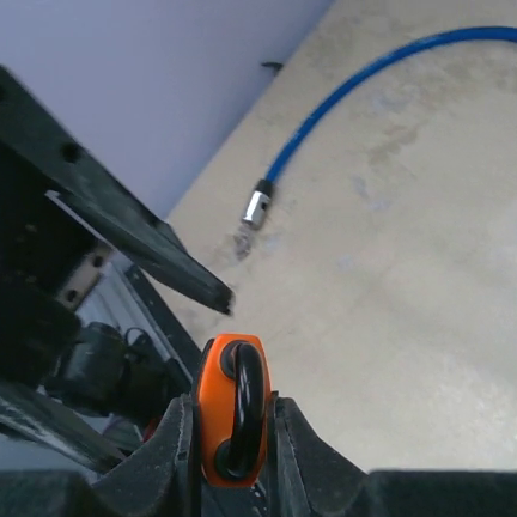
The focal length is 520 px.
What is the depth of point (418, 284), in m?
0.47
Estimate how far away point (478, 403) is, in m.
0.39
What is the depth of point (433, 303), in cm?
45.2
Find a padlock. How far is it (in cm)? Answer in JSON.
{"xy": [231, 412], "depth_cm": 11.6}
